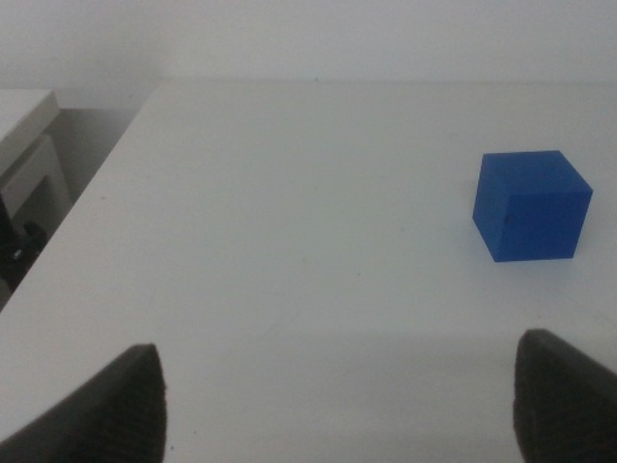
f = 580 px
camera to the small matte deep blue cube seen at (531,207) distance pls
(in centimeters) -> About 33.7 centimeters from the camera.
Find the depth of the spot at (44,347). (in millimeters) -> Close to 319 millimeters.
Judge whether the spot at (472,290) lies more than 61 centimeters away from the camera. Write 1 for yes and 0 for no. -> 0
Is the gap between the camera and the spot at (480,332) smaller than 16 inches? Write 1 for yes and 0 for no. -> 1
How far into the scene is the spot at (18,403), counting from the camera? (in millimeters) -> About 289 millimeters from the camera.
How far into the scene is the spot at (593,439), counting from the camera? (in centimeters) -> Roughly 8.6 centimeters.
